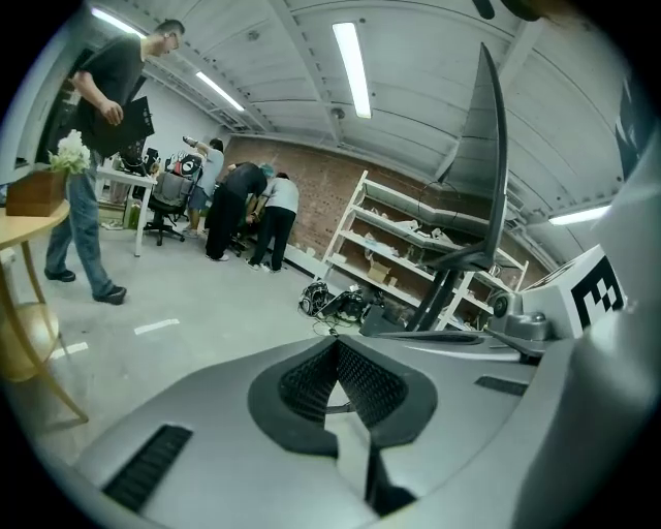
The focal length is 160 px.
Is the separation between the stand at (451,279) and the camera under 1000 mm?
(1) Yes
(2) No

1

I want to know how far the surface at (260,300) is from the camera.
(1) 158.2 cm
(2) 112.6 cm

1

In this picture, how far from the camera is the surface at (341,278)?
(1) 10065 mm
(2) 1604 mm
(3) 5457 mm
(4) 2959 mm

4

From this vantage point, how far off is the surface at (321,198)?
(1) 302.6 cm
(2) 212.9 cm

1

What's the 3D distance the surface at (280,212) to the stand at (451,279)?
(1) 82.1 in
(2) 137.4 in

1

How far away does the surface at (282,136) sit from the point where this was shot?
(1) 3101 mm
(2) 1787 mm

1

